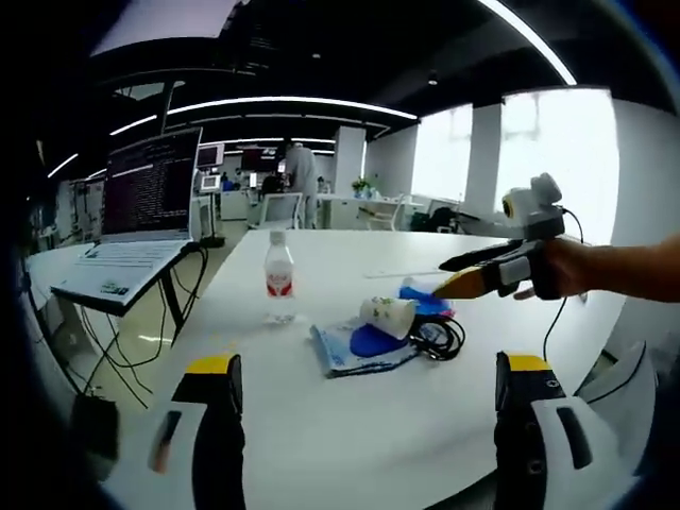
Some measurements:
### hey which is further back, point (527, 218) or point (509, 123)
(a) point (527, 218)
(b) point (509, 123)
(b) point (509, 123)

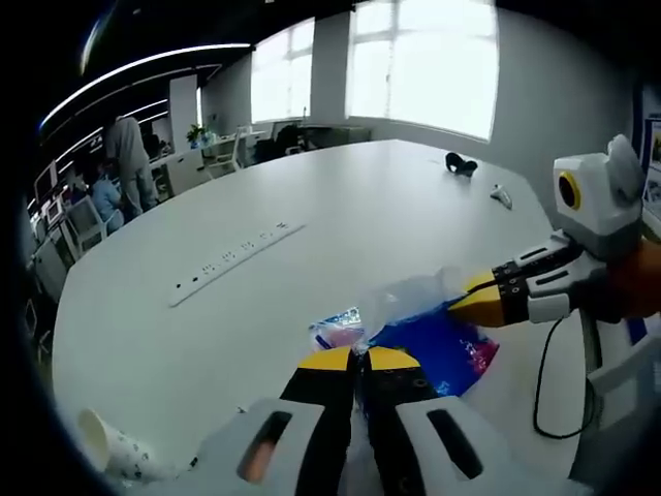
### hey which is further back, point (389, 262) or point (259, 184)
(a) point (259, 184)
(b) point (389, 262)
(a) point (259, 184)

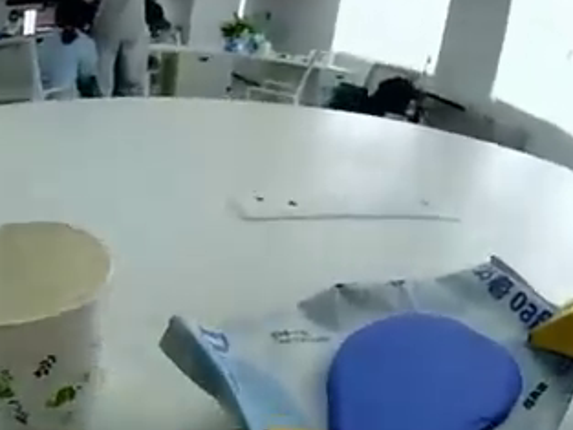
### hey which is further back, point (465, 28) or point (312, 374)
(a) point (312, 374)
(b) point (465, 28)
(b) point (465, 28)

